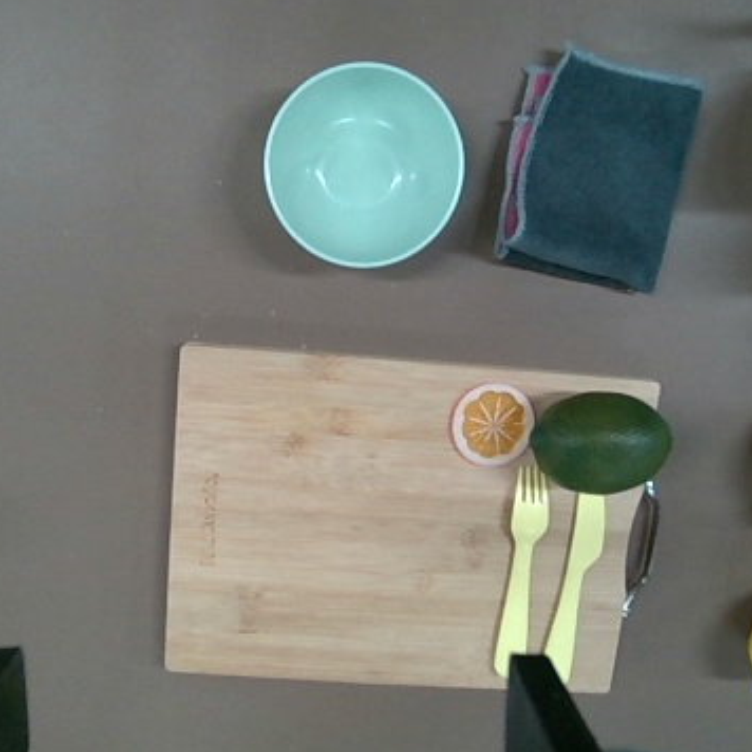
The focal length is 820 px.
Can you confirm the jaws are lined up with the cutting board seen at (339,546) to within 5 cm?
no

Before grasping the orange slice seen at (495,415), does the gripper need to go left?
no

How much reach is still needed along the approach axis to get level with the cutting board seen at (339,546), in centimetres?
Approximately 40.2 cm.

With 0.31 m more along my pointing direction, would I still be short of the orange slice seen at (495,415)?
yes

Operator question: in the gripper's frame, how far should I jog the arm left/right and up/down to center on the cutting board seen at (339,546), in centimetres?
Right: 2.2 cm; down: 10.7 cm.

